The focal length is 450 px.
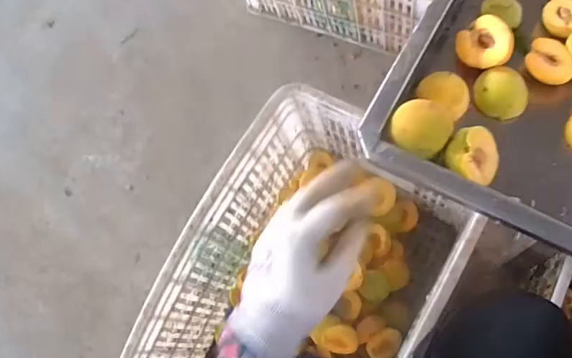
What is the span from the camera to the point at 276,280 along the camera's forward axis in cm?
33.1

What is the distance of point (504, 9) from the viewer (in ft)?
1.593

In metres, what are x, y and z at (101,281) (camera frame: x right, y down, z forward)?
(-0.425, 0.213, 0.921)

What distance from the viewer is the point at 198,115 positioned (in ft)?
3.375

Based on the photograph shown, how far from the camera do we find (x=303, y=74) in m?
1.005

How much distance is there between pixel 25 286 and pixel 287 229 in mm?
925

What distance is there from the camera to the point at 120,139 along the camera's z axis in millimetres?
1055

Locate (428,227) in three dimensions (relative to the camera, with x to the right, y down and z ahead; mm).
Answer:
(274, 93, 820)

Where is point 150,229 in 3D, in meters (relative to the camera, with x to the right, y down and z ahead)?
(-0.301, 0.102, 0.940)

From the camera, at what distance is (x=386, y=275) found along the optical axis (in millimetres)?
741

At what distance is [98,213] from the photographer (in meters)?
0.990

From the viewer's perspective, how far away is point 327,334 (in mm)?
679

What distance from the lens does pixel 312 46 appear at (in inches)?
40.51
